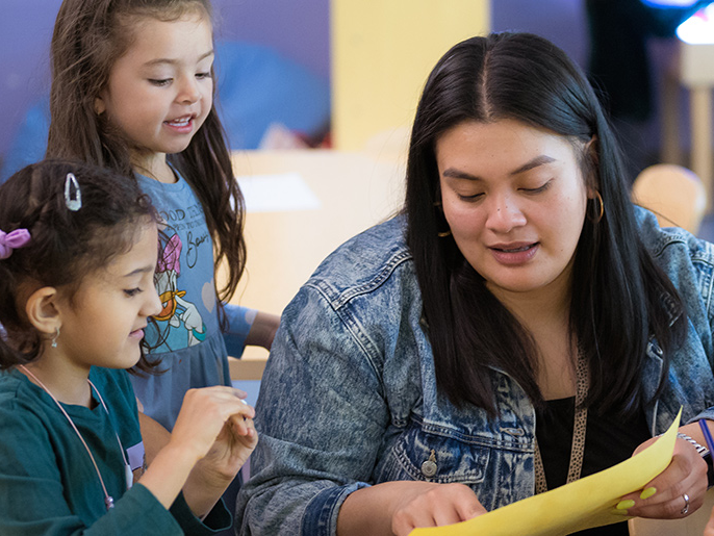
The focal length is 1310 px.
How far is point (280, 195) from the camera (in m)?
2.592
